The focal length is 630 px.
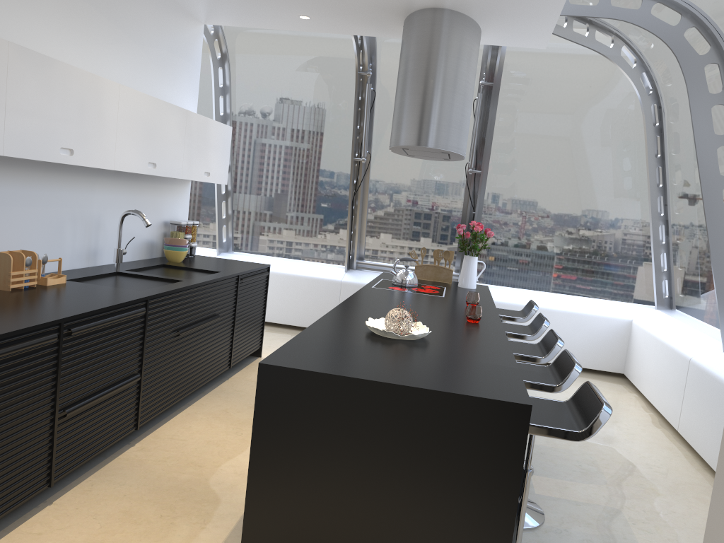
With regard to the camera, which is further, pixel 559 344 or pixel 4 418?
pixel 559 344

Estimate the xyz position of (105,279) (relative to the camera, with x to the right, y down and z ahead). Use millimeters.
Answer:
(-1606, 51, 3930)

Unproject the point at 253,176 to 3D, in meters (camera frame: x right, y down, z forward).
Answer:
(-1.25, -1.09, 7.20)

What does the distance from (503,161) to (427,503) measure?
4929 mm

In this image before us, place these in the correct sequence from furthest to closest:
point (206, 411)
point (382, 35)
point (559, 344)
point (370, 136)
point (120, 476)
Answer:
point (370, 136) > point (382, 35) > point (206, 411) > point (559, 344) > point (120, 476)

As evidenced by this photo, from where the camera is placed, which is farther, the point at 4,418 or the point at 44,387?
the point at 44,387

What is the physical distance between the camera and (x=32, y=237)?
367cm

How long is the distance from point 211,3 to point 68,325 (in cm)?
316

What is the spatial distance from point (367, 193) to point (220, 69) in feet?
6.81

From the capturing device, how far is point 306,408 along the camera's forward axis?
234cm

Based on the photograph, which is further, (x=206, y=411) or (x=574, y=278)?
(x=574, y=278)

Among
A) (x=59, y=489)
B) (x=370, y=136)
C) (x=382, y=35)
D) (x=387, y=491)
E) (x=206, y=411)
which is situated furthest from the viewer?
(x=370, y=136)

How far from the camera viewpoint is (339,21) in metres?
4.99

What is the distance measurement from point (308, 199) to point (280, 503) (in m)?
5.10

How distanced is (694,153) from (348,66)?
3.40 meters

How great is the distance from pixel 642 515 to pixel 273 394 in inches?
89.4

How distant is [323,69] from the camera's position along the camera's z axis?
659 centimetres

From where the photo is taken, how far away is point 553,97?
6287 millimetres

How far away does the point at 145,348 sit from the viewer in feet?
11.4

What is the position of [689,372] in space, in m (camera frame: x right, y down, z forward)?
(2.43, 0.75, 4.66)

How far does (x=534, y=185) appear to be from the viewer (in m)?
6.65

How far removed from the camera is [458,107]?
4565mm

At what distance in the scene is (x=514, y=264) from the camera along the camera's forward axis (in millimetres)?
7007
